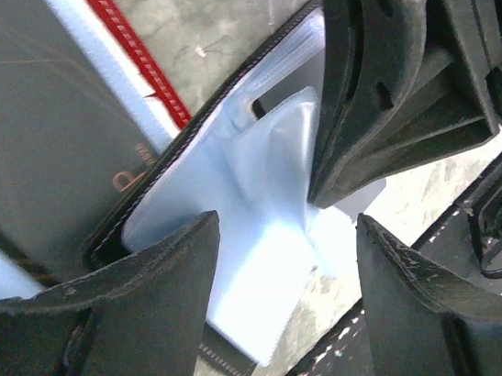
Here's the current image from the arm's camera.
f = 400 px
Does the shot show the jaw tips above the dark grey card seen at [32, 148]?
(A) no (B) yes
(A) no

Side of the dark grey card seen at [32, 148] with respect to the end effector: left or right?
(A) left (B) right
(A) left

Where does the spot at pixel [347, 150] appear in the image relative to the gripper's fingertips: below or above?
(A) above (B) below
(A) above

